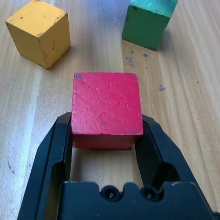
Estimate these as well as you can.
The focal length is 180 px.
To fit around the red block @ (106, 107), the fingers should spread 3.8 centimetres.
